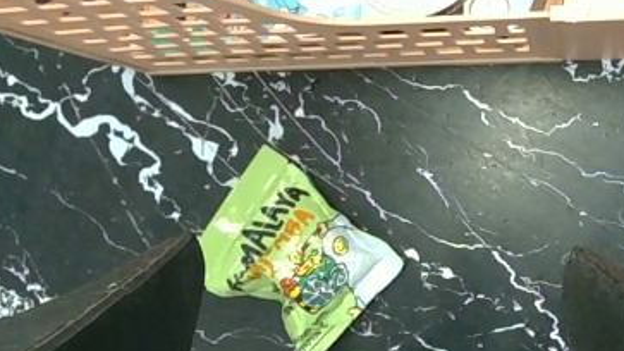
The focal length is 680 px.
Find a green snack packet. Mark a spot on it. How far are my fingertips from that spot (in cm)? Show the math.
Where the fingertips would meet: at (377, 259), depth ≈ 14.9 cm
Green snack packet: at (274, 245), depth ≈ 37.8 cm
Ahead = object depth − fingertip depth = 37.8 − 14.9 = 22.9 cm
Right of the fingertips ≈ -6.1 cm
Down from the fingertips ≈ 2.1 cm
Straight-line distance = √(ahead² + right² + down²) = √(22.9² + (-6.1)² + 2.1²) = 23.8 cm
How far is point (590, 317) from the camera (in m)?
0.13
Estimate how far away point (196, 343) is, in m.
0.41
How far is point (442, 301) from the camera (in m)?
0.37
